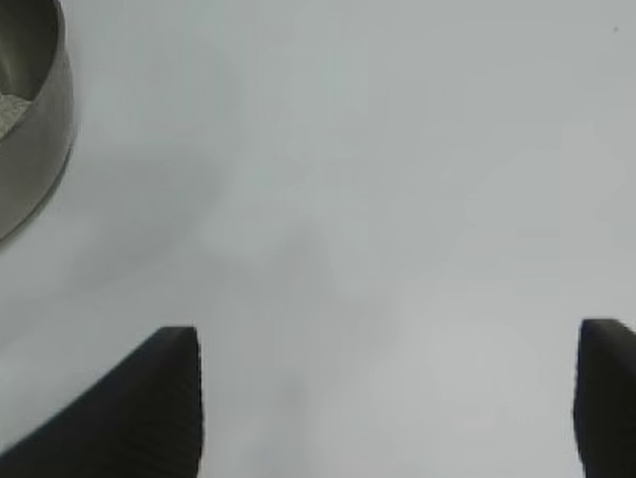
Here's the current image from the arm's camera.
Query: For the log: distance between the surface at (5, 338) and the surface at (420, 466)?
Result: About 20.0 cm.
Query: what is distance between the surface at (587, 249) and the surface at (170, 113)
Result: About 24.9 cm.
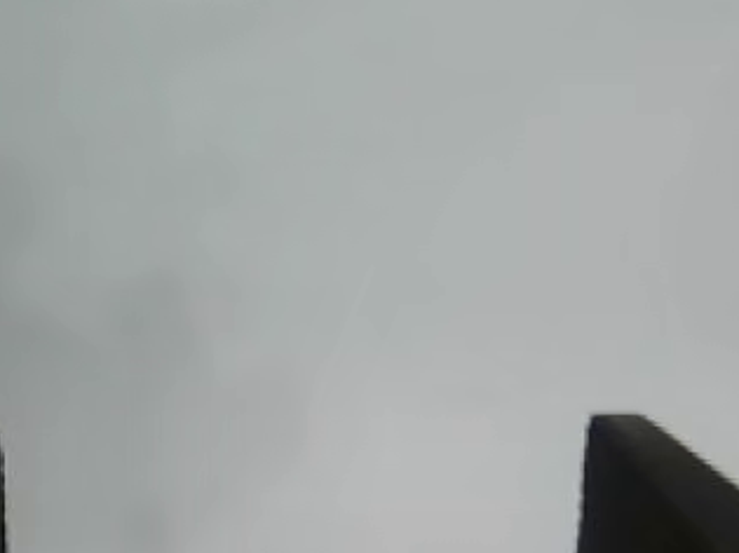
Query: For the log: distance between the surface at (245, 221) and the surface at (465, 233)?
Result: About 7.6 cm.
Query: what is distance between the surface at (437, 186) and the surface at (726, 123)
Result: About 11.1 cm.
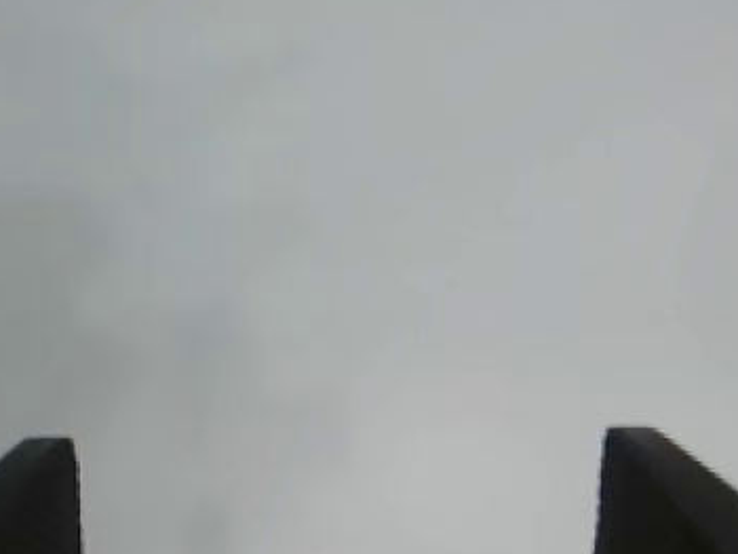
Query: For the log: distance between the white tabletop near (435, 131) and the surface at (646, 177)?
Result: About 8.8 cm.
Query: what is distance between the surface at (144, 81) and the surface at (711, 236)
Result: About 24.9 cm.
